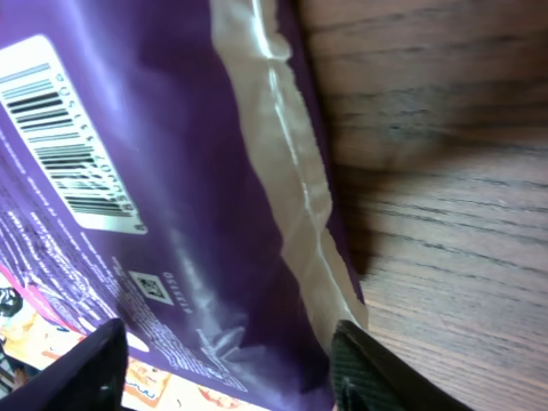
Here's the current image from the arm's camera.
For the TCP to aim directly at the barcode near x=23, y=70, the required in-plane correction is 1.3 inches to the left and 2.6 inches up.
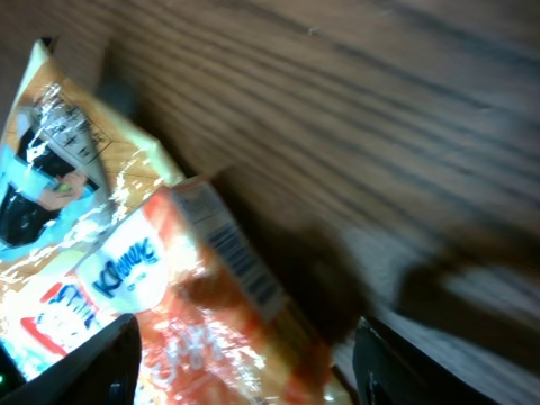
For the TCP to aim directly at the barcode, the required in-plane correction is 0.1 inches to the right and 0.2 inches up.
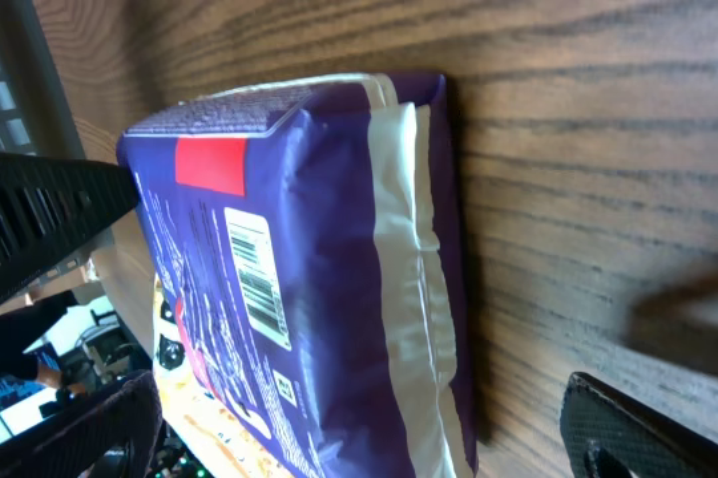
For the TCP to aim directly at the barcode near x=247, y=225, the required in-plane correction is 1.0 inches to the left and 1.3 inches up.
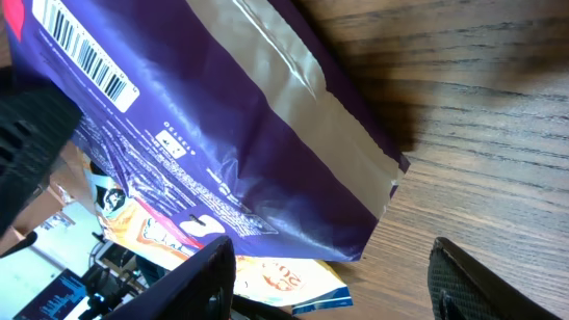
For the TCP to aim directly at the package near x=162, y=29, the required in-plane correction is 1.7 inches to the left and 2.3 inches up.
